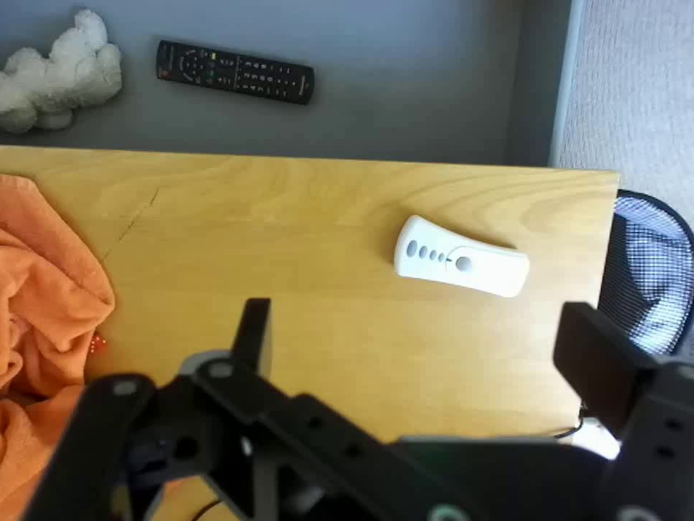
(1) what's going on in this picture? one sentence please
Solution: a black gripper is over a wooden surface with a white remote-like device and an orange cloth on it, while a black remote and a fluffy white object sit in a grey area behind it.
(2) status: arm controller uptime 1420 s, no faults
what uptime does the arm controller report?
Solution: 1420 s
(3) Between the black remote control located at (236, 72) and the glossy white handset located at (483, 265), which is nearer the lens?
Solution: The glossy white handset
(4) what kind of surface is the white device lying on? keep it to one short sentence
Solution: it's lying on a light wooden surface.
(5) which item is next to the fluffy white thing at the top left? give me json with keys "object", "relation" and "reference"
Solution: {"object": "black remote control", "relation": "next to", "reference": "fluffy white thing"}
